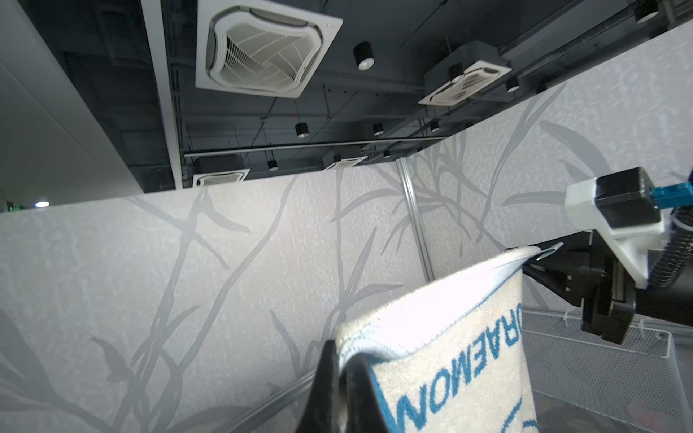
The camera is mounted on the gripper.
> The surface at (386, 276) — depth? (Unit: centimeters) Use a full sentence.
The distance between the camera and the surface at (386, 276) comes out to 92.2 cm.
> Work out how far the surface at (292, 338) is from the camera's viewpoint. (Unit: centimeters) Answer in a sentence.
From the lens, the surface at (292, 338) is about 70.3 cm away.
> Is the surface at (565, 365) or the surface at (614, 113) the nearer one? Answer in a sentence.
Checking the surface at (565, 365) against the surface at (614, 113), the one with less depth is the surface at (614, 113).
> From where this photo was taken, how far away is the surface at (218, 235)? (Unit: centimeters) Answer in a sentence.
The distance between the lens and the surface at (218, 235) is 63.4 cm.
> Is the separation between the surface at (204, 221) and the camera under 30 cm? (yes/no)
no
> How far is it from the surface at (292, 338) over to the surface at (386, 276)? (Unit: centimeters) Answer in a sentence.
Going straight from the surface at (292, 338) to the surface at (386, 276) covers 39.5 cm.
